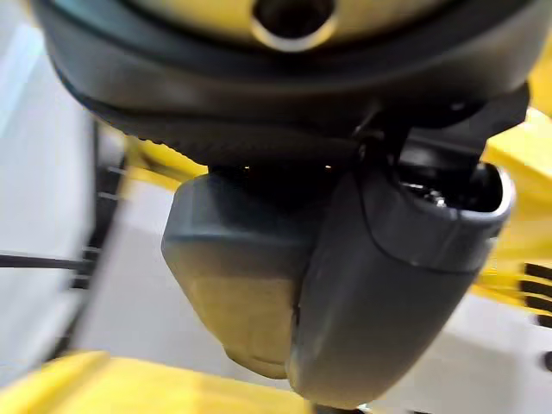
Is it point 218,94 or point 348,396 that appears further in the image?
point 348,396

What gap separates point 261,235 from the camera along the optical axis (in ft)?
0.251

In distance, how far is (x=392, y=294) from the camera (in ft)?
0.214

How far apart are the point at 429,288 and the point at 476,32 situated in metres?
0.051

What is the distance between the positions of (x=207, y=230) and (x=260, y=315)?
3.9 cm

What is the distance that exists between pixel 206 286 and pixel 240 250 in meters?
0.024

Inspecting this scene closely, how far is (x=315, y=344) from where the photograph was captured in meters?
0.084

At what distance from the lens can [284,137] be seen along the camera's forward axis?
6.1 cm

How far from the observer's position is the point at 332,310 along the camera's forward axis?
7.3 centimetres

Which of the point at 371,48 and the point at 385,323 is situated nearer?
the point at 371,48

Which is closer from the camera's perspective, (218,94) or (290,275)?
(218,94)

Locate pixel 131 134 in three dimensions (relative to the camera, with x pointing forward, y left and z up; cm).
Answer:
(6.4, 3.9, 2.0)

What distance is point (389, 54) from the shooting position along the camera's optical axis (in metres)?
0.046

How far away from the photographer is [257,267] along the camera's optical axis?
82 mm

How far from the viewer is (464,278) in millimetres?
60

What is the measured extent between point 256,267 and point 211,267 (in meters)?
0.015

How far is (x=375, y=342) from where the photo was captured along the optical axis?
0.246 ft

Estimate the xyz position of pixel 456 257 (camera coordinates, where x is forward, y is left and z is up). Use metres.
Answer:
(0.057, -0.037, -0.009)

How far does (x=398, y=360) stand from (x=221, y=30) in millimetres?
91

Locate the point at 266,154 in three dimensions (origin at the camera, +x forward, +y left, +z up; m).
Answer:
(0.070, 0.006, 0.017)

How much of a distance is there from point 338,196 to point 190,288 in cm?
6.3
